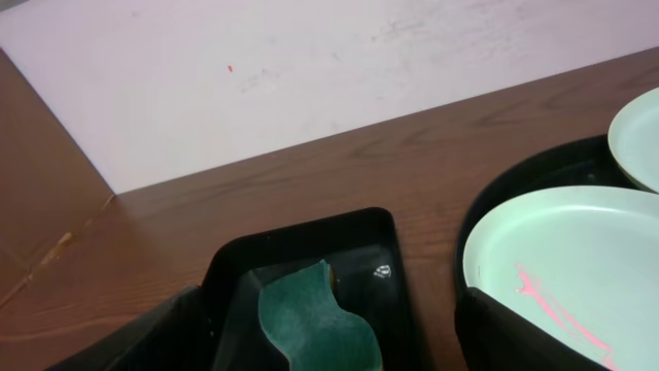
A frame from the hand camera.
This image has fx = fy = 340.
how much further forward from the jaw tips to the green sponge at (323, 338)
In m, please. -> 0.10 meters
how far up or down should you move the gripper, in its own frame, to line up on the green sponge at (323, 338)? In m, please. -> down by 0.13 meters
